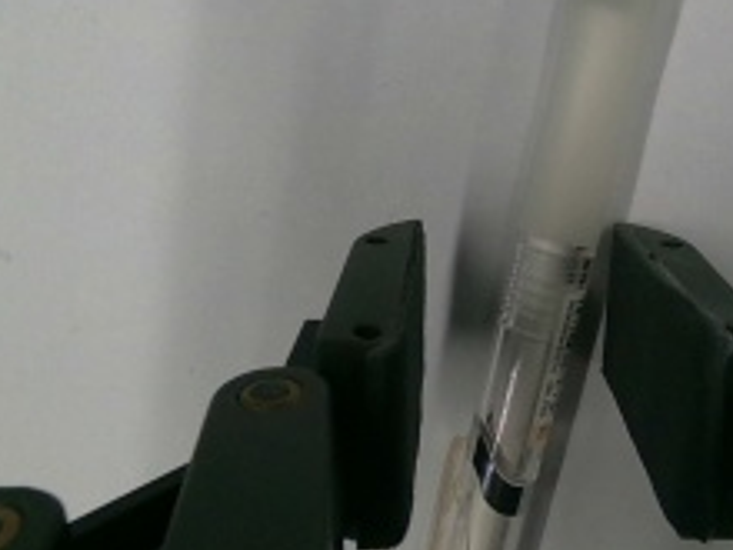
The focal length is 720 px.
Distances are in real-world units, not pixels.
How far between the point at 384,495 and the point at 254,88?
0.230 feet

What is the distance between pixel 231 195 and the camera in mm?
126

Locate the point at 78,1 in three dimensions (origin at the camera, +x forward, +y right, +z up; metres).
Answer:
(0.127, -0.047, 0.045)

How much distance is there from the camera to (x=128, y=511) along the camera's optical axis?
6.9cm

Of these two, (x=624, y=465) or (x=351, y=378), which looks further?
(x=624, y=465)

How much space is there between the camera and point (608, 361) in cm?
9.5

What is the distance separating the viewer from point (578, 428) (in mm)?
115

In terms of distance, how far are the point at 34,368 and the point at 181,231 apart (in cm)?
4.7

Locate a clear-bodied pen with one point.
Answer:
(598, 95)

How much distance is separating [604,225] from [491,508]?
0.140 ft

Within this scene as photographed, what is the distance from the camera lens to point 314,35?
11.3 cm

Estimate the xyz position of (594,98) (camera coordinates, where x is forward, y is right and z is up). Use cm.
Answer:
(9.5, 3.1, 2.4)

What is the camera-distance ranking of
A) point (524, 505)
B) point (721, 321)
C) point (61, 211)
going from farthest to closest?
point (61, 211), point (524, 505), point (721, 321)

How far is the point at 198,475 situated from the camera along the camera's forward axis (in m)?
0.063

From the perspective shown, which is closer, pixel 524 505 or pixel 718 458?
pixel 718 458

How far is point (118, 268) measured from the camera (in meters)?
0.139

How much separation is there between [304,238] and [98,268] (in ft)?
0.140

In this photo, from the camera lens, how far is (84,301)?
14.4cm
